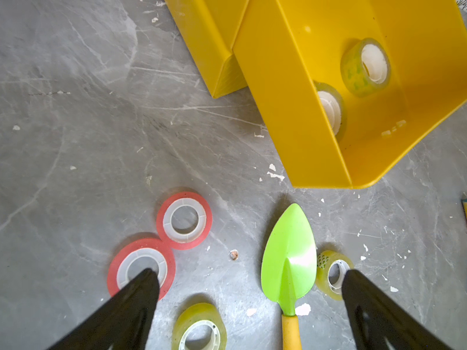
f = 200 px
**Which sideways direction should the gripper take to line up with the bright green plastic trowel?**
Right

**Must the yellow roll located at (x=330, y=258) go left or right to be in the horizontal centre of the picture?**
Left

